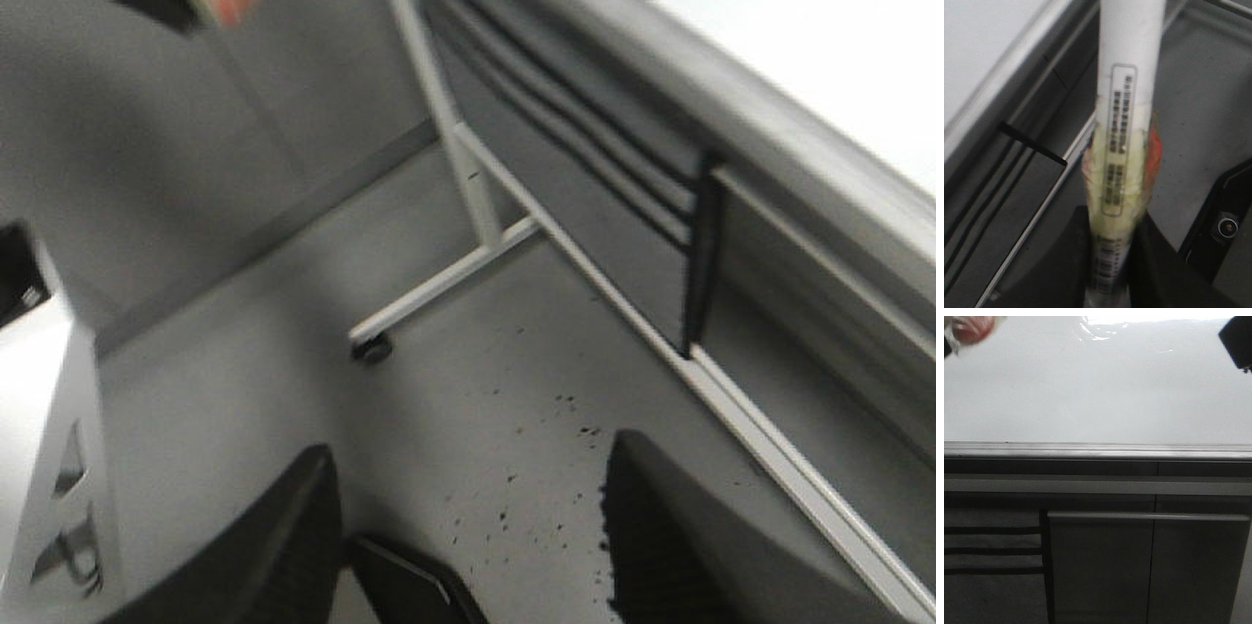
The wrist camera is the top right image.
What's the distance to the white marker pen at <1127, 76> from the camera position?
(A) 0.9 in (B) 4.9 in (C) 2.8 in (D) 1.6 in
(C) 2.8 in

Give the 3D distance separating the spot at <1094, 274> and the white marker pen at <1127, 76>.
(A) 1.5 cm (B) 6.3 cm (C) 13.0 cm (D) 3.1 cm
(B) 6.3 cm

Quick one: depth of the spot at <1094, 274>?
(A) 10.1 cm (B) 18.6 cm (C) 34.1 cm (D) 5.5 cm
(A) 10.1 cm

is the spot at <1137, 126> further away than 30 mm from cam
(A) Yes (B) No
(A) Yes

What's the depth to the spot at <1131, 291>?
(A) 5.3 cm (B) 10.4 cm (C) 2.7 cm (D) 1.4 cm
(B) 10.4 cm

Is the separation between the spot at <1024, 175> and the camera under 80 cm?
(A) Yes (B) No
(A) Yes

